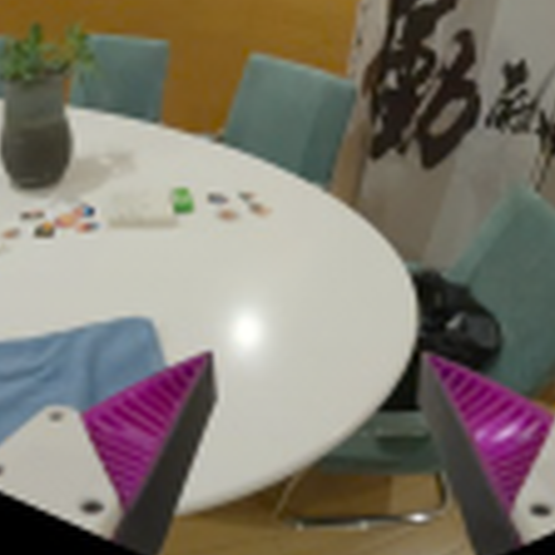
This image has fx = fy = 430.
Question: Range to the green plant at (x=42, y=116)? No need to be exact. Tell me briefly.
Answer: Along the camera's viewing axis, the green plant at (x=42, y=116) is 86 cm out.

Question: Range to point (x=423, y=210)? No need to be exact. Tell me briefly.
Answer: Along the camera's viewing axis, point (x=423, y=210) is 192 cm out.

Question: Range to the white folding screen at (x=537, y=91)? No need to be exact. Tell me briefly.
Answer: Along the camera's viewing axis, the white folding screen at (x=537, y=91) is 127 cm out.

